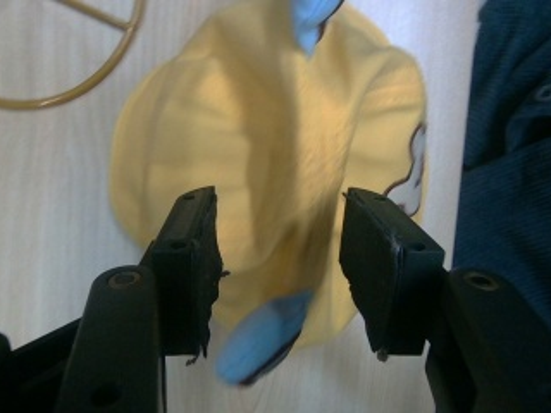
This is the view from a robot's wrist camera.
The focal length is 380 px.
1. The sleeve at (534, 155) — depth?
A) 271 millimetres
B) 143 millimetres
A) 271 millimetres
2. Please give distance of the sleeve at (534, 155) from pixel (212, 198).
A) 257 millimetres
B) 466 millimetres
A) 257 millimetres
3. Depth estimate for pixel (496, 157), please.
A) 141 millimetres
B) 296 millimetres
B) 296 millimetres
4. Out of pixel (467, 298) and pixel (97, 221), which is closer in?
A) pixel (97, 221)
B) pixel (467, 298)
B) pixel (467, 298)
